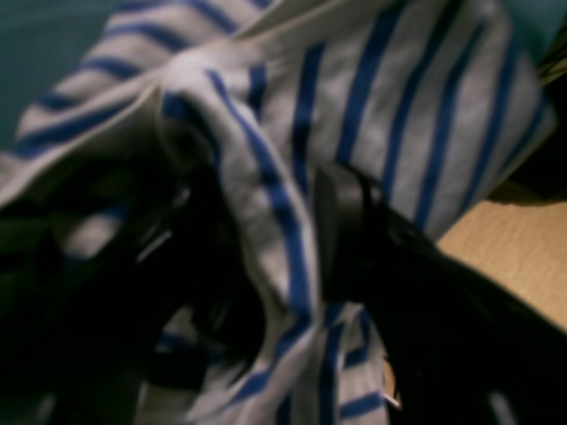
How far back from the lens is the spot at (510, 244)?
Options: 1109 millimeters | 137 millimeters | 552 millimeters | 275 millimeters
1109 millimeters
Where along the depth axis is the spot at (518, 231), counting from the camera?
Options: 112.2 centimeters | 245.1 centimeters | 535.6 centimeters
112.2 centimeters
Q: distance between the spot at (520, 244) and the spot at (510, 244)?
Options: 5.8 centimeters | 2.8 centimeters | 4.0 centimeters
4.0 centimeters
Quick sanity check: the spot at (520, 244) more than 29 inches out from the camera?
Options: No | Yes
Yes
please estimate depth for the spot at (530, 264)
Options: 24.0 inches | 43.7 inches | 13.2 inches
43.7 inches
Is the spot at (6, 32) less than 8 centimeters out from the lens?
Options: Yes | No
No
